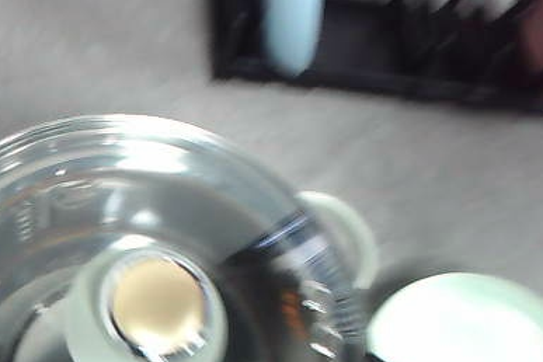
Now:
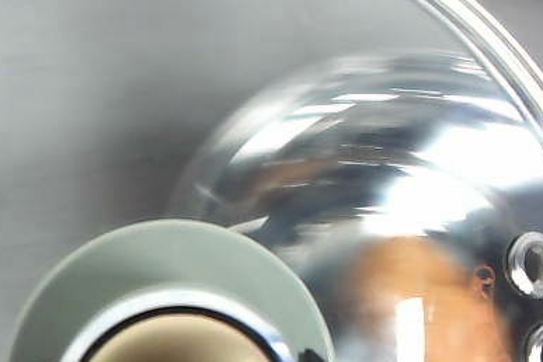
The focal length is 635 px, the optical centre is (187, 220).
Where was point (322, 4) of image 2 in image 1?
[23, 110]
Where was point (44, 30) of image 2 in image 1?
out of view
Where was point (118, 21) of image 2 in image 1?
out of view
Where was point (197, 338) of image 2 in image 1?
moved
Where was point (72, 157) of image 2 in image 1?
out of view
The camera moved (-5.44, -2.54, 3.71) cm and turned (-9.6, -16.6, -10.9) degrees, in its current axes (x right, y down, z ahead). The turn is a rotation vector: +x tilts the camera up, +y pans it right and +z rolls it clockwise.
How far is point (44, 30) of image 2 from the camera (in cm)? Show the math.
Same point in image 1: out of view, so can't triangulate
Depth ≈ 46.6 cm
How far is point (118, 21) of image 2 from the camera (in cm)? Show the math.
Same point in image 1: out of view, so can't triangulate
Depth ≈ 46.7 cm
